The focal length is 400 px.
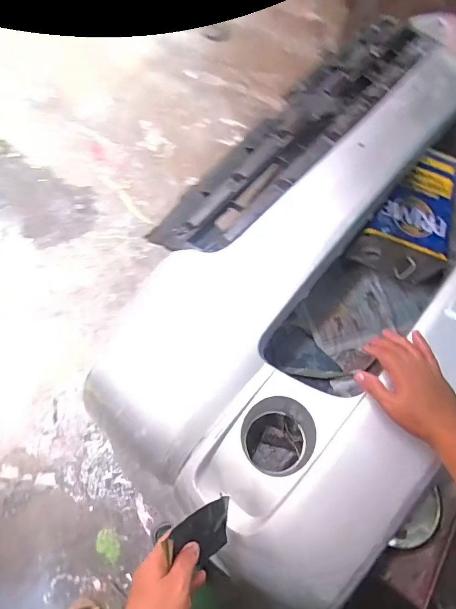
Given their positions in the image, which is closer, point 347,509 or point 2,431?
point 347,509

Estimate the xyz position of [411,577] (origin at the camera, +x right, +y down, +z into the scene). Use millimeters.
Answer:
(286, 424, 618)

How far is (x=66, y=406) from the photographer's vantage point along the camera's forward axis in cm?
140.0

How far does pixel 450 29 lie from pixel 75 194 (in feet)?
4.83

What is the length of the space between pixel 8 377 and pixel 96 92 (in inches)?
61.03

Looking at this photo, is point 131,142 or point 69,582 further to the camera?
point 131,142

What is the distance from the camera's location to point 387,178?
0.73 m

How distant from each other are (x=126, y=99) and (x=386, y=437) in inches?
83.39

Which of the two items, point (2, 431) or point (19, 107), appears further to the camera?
point (19, 107)

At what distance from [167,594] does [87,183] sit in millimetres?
1726

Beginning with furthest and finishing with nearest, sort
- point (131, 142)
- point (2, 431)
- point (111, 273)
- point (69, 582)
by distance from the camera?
point (131, 142), point (111, 273), point (2, 431), point (69, 582)

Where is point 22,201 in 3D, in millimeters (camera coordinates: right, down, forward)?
(-898, -449, 1733)

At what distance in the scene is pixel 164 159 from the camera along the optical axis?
183.2 cm

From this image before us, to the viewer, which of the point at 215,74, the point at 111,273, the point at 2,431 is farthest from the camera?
the point at 215,74

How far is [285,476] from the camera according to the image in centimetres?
57.7

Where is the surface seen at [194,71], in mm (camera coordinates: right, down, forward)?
(-176, -1207, 2056)

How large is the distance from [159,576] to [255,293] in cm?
45.6

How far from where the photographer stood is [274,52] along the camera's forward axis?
214.6 centimetres

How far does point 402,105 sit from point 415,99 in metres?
0.09

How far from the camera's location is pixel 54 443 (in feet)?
4.50

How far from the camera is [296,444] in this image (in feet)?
2.27

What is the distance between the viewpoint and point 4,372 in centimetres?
146.9

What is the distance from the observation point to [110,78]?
212.2cm
